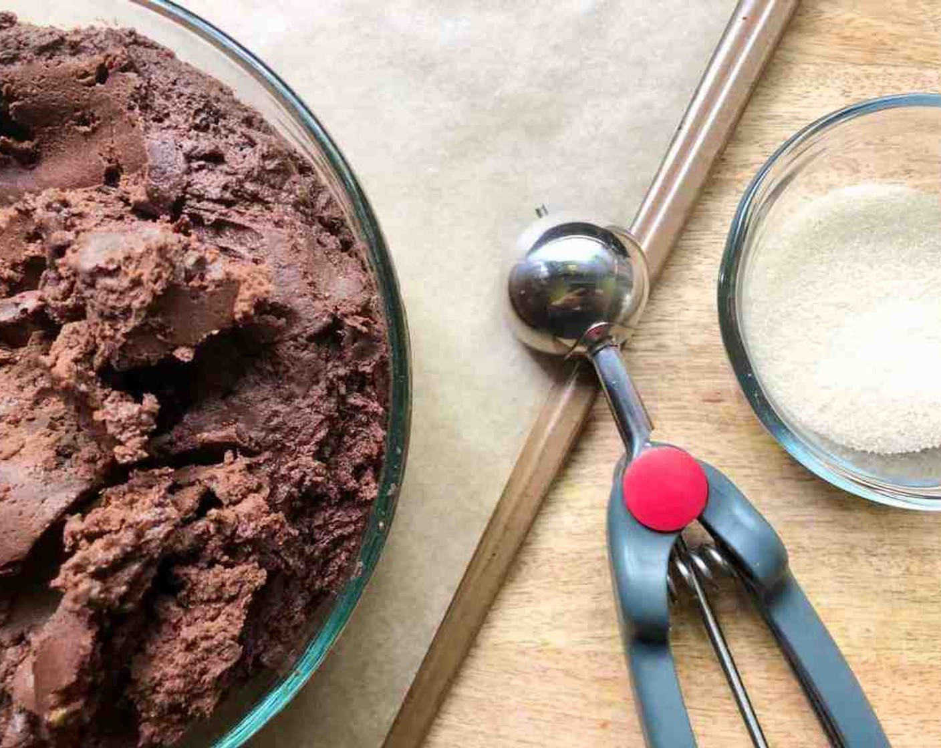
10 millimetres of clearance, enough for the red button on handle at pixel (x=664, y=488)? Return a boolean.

false

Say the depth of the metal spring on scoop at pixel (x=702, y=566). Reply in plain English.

Looks like 394 millimetres.

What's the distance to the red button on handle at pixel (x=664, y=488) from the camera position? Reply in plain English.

The depth is 387 millimetres.

